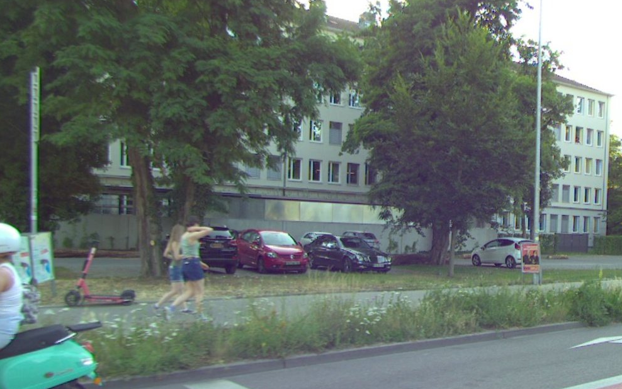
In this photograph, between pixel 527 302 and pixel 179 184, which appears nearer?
pixel 527 302

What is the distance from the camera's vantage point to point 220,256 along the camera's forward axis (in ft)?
69.8

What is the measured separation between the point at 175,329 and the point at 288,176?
1703 inches

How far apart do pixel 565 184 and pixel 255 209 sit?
40102 millimetres

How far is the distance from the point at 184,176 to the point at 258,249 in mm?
5684

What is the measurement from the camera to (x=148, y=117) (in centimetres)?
1686

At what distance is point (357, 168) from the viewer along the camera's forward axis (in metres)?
54.5

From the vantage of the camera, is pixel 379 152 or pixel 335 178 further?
pixel 335 178

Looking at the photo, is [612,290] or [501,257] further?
[501,257]

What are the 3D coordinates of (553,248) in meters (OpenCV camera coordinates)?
(20.95, 4.42, 51.59)

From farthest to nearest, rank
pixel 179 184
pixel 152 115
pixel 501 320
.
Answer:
pixel 179 184
pixel 152 115
pixel 501 320

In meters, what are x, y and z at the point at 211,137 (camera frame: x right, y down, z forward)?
(-2.67, -1.46, 18.00)

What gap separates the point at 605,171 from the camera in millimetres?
68337

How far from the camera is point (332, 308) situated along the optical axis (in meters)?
9.44

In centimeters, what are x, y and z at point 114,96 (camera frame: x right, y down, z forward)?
(-455, -218, 1589)

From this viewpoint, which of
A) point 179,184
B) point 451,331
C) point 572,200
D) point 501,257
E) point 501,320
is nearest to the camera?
point 451,331

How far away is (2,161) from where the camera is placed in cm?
1920

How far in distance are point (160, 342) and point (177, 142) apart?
8.67 m

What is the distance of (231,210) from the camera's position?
130 ft

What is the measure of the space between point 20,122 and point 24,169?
4.26ft

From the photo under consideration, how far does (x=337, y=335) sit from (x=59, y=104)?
1061 centimetres

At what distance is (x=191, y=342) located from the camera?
7.89 m

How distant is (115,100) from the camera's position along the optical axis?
15723 mm
